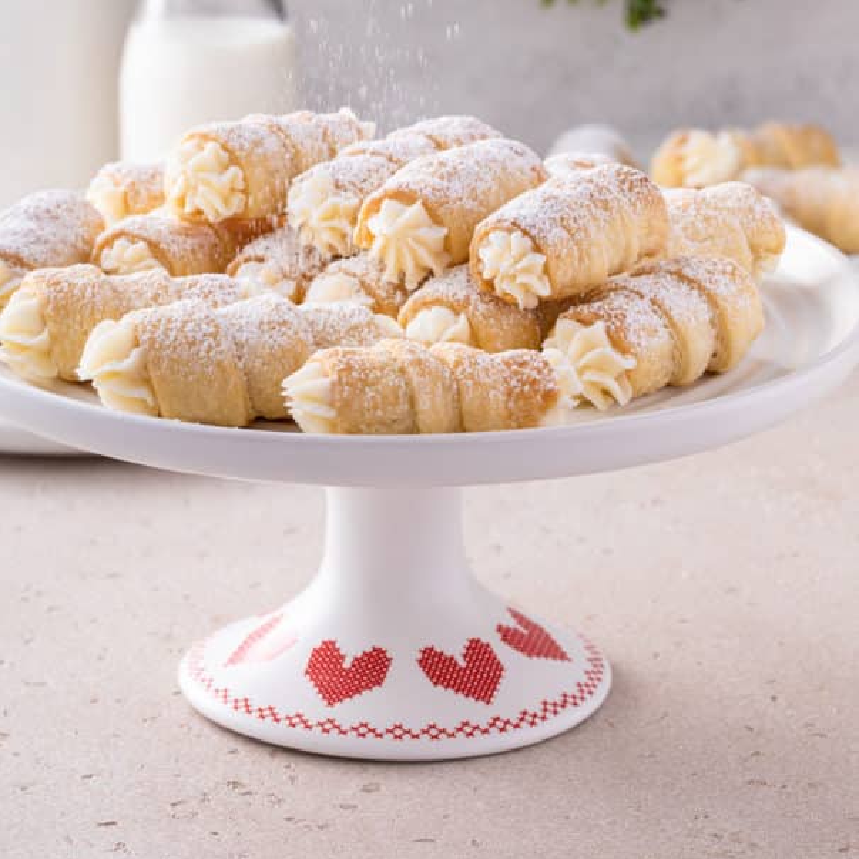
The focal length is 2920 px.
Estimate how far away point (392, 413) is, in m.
0.786
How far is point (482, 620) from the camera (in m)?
0.890
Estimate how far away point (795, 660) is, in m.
0.903
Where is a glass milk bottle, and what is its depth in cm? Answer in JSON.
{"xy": [202, 7], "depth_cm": 128.2}
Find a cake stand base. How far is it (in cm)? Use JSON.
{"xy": [396, 647], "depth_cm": 87.6}
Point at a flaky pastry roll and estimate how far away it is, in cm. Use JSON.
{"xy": [215, 355], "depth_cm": 79.2}
